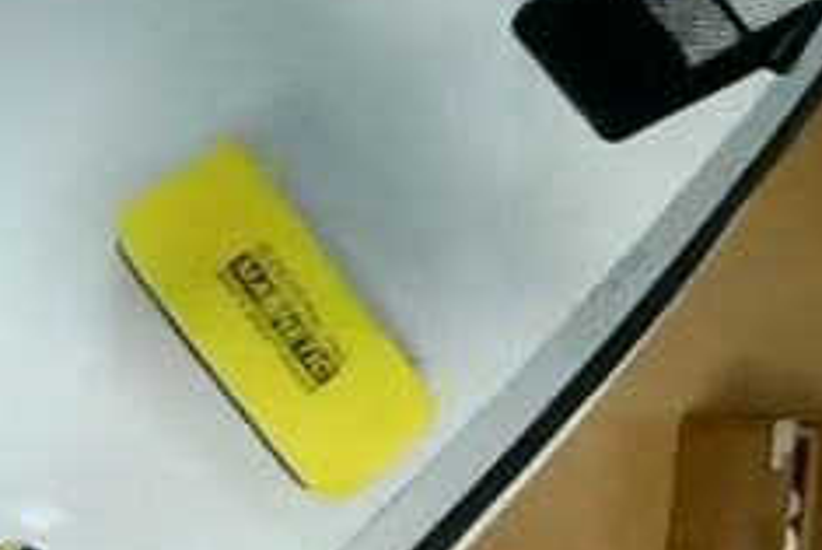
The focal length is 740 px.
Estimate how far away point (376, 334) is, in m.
0.223
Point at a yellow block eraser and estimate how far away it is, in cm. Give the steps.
Location: (218, 246)
Endpoints: (169, 180), (388, 471)
Apparent span = sqrt((388 - 169)^2 + (471 - 180)^2) = 364 px
Real span ≈ 10.9 cm
Depth = focal length * real span / apparent span = 740 * 10.9 / 364 = 22.2 cm
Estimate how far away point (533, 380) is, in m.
0.275
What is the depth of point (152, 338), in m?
0.220
